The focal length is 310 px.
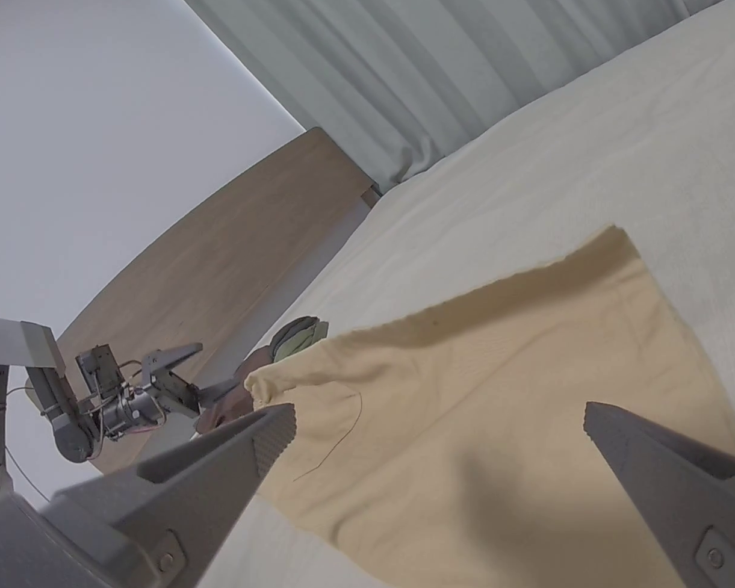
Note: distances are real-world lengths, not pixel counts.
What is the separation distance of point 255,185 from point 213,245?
11.49 inches

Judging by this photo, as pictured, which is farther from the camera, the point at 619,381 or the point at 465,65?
the point at 465,65

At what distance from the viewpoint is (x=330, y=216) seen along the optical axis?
4.258ft

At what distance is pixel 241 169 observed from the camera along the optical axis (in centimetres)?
121.4

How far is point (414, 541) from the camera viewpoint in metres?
0.14

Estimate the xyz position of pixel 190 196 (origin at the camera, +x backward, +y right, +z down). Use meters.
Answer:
(-1.100, -0.680, -0.342)

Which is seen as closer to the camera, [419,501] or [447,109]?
[419,501]

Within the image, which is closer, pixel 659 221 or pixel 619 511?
pixel 619 511

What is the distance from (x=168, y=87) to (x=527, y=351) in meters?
1.60

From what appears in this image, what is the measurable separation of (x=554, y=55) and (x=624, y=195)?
824 millimetres

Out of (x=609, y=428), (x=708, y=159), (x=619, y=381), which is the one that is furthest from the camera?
(x=708, y=159)

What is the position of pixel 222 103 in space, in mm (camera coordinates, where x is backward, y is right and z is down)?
(-1204, -680, -805)

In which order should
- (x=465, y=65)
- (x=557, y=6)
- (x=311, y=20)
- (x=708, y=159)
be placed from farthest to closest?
(x=311, y=20) > (x=465, y=65) > (x=557, y=6) > (x=708, y=159)

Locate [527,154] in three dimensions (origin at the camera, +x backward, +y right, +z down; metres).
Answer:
(-0.486, 0.289, -0.255)

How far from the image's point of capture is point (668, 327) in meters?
0.12

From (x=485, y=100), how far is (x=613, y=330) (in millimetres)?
1039

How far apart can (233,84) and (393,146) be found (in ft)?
2.69

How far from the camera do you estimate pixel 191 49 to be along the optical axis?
113.1cm

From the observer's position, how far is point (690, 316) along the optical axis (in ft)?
0.36

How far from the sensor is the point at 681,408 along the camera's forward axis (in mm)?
91

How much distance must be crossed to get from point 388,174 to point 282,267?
23.62 inches

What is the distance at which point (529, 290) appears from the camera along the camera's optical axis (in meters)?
0.18

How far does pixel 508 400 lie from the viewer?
0.581ft
